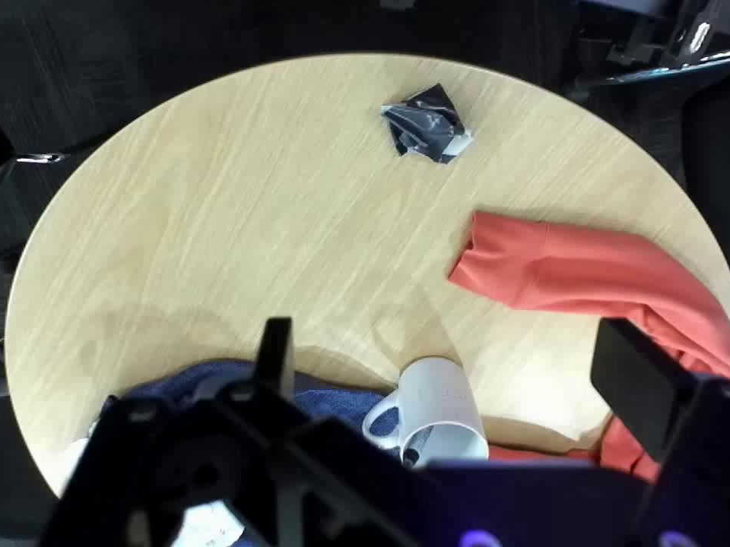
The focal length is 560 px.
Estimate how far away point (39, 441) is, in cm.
75.4
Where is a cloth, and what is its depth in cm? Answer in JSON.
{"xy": [543, 267], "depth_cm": 58.9}
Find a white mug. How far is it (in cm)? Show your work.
Location: (432, 397)
Opposite edges: (364, 419), (476, 405)
Size in the image = sqrt((476 - 364)^2 + (419 - 405)^2) = 113 px
Real size ≈ 12.4 cm
Distance = focal length * real size / size in the image = 560 * 12.4 / 113 = 61.5 cm
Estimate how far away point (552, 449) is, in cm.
71.2
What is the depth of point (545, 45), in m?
1.177
